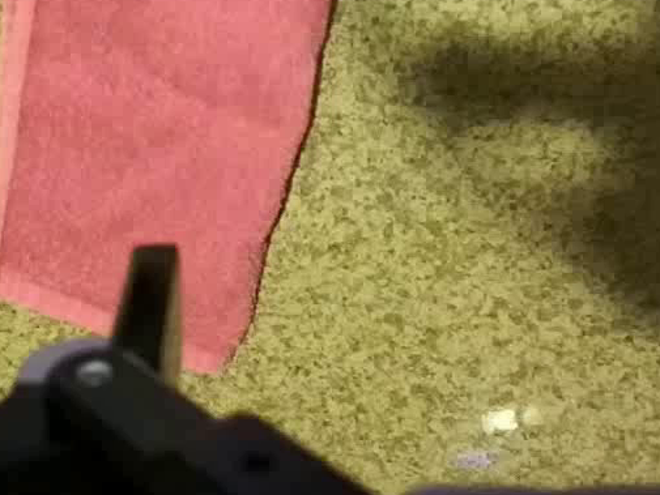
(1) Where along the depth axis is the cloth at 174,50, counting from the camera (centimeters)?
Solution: approximately 43.4cm
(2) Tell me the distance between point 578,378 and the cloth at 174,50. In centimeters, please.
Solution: approximately 25.9cm
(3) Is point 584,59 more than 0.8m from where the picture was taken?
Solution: no
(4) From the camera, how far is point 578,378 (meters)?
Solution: approximately 0.499m
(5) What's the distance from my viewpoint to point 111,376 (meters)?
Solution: approximately 0.114m
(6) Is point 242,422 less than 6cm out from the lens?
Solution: no
